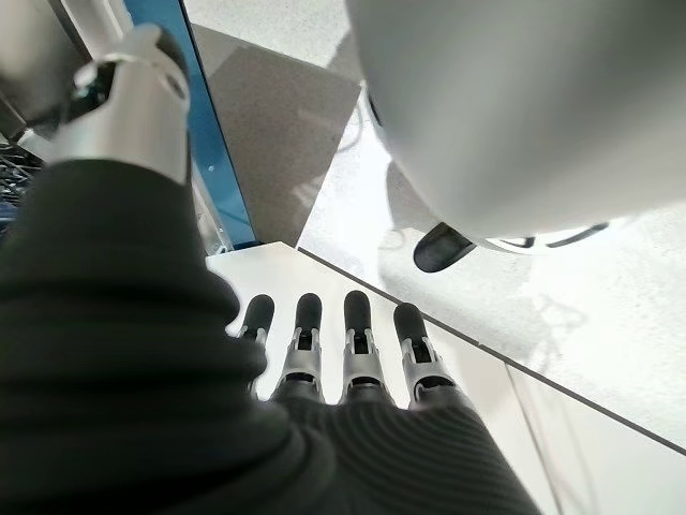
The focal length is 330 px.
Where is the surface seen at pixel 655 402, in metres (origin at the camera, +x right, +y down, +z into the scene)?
(0.498, 0.246, 0.513)

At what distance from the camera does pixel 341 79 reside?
0.64 m

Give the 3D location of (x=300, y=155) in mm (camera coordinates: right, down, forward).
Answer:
(-39, -163, 666)

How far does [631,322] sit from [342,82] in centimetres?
60.4

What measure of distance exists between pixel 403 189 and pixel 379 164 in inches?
2.45

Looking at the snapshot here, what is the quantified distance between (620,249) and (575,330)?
138 millimetres

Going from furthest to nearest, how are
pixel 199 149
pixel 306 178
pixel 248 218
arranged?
1. pixel 306 178
2. pixel 248 218
3. pixel 199 149

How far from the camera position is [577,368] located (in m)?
0.54

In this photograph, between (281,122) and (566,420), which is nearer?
(566,420)

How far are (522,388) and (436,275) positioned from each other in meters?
0.21

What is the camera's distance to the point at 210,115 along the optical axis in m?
0.33

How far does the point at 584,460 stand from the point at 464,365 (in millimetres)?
128

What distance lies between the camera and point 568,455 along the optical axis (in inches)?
12.58

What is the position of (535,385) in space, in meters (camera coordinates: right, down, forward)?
(0.276, 0.190, 0.444)

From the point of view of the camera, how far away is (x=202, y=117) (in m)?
0.32

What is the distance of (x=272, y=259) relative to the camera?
479 millimetres

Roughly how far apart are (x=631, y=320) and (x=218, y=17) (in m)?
0.91

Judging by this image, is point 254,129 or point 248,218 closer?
point 248,218

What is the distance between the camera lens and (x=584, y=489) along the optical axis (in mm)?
281

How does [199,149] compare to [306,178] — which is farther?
[306,178]

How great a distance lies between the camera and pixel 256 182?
2.289 ft

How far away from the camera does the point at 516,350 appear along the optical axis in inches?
22.17

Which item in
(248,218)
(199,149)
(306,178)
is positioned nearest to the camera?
(199,149)
